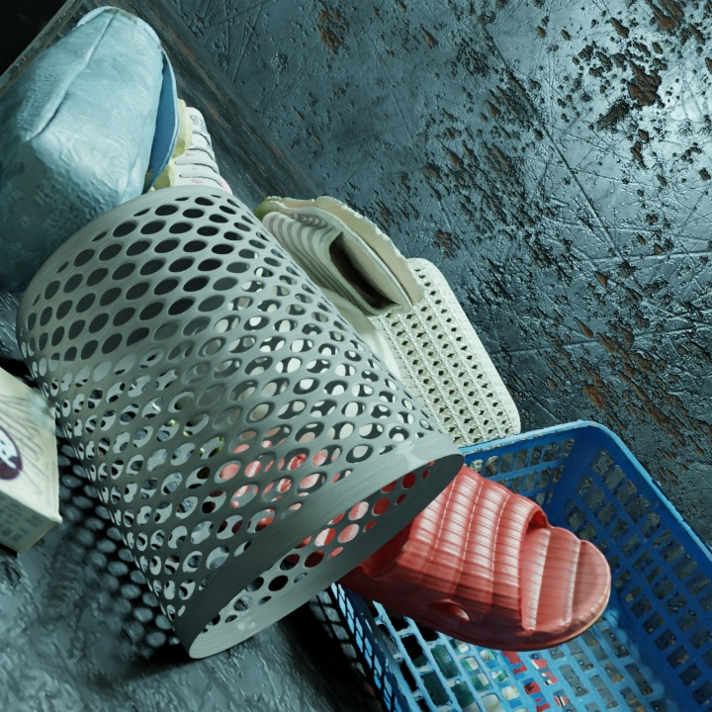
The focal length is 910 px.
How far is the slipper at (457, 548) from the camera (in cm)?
54.0
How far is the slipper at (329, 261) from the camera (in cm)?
75.6
